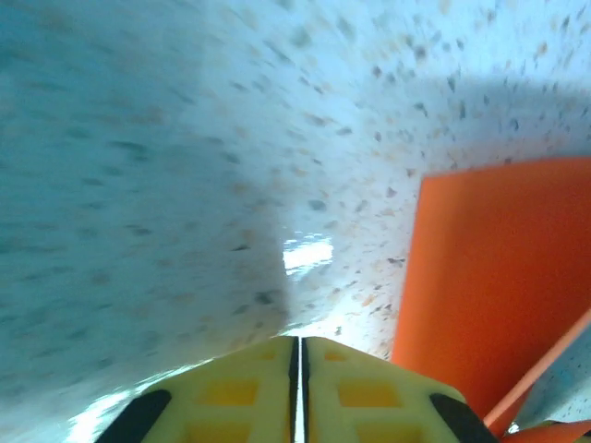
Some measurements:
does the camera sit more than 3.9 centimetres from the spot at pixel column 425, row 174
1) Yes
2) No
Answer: 1)
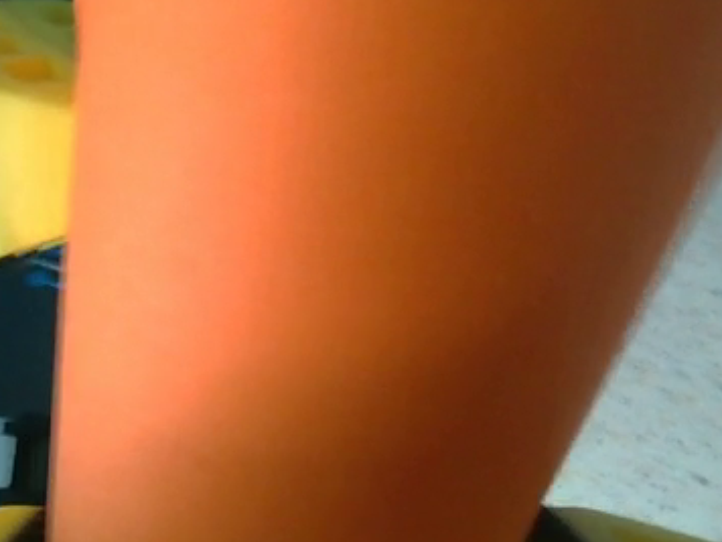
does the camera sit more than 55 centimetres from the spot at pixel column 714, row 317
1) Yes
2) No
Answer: 2)
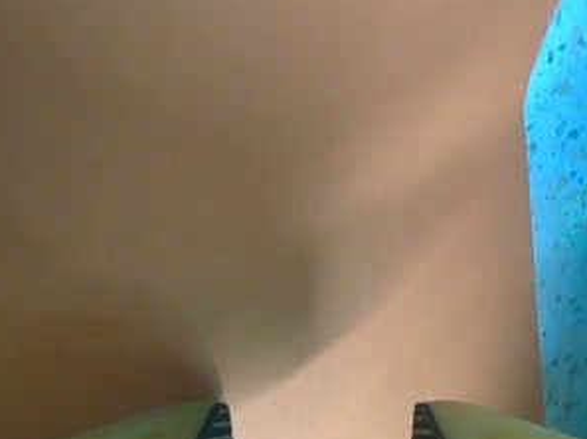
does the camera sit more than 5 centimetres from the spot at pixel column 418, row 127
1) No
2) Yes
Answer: 2)
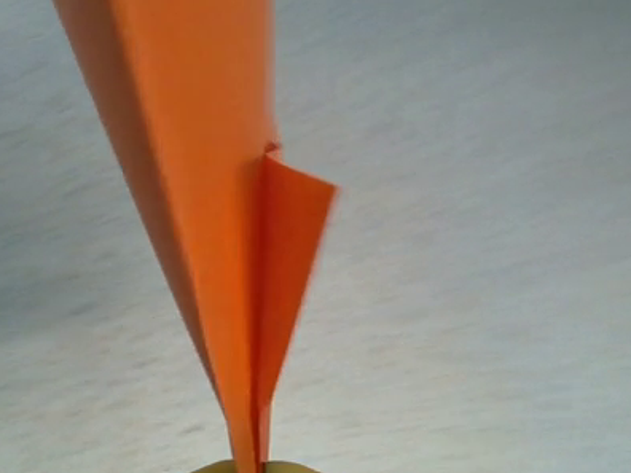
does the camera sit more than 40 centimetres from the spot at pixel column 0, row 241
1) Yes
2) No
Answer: 2)
